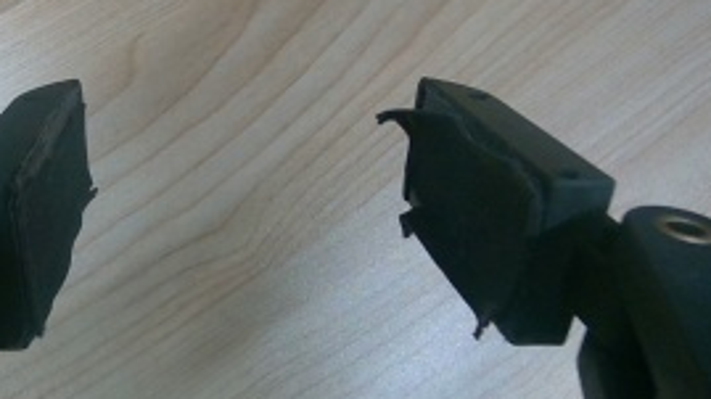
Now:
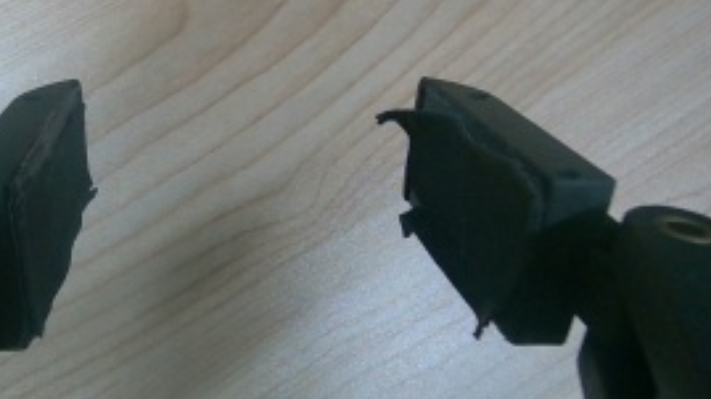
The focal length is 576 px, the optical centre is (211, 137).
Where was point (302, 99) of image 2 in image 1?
[240, 142]
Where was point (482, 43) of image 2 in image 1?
[408, 81]
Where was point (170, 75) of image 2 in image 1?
[119, 126]
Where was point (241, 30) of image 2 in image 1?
[184, 81]
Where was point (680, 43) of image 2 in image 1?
[596, 71]
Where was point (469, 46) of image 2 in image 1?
[395, 84]
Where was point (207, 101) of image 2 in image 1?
[153, 149]
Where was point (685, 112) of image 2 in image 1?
[601, 136]
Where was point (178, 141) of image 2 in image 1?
[127, 187]
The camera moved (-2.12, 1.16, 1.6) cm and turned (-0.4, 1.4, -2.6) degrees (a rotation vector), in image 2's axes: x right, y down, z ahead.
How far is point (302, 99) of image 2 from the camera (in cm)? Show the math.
Match in image 1: (240, 142)
Lens distortion: small
Corrected for the turn = (240, 142) rotated by (0.4, -1.4, 2.6) degrees = (226, 139)
Disparity in x = 226 − 302 = -76 px
Pixels from centre = 226 − 211 = 15 px
Depth = (focal length × move right − pixels from centre × move ahead) / disparity = (576 × (-2.12) − 15 × 1.6) / (-76) = (-1221.12 − 24) / (-76) = -1245.12 / (-76) = 16.4 cm
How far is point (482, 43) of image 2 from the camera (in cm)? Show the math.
Match in image 1: (408, 81)
Lens distortion: small
Corrected for the turn = (408, 81) rotated by (0.4, -1.4, 2.6) degrees = (395, 86)
Disparity in x = 395 − 482 = -87 px
Pixels from centre = 395 − 211 = 184 px
Depth = (focal length × move right − pixels from centre × move ahead) / disparity = (576 × (-2.12) − 184 × 1.6) / (-87) = (-1221.12 − 294.4) / (-87) = -1515.52 / (-87) = 17.4 cm
